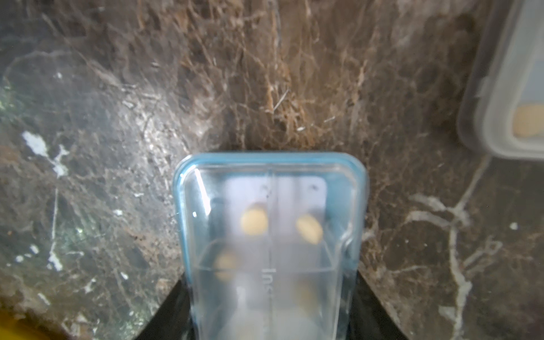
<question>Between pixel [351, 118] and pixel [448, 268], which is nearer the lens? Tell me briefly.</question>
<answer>Checking pixel [448, 268] against pixel [351, 118], the one with less depth is pixel [351, 118].</answer>
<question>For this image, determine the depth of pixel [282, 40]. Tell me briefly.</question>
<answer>The depth of pixel [282, 40] is 71 mm.</answer>
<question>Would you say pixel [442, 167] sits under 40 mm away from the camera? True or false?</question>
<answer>False.</answer>
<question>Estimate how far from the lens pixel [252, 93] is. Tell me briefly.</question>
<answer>Measured from the camera, pixel [252, 93] is 76 mm away.</answer>
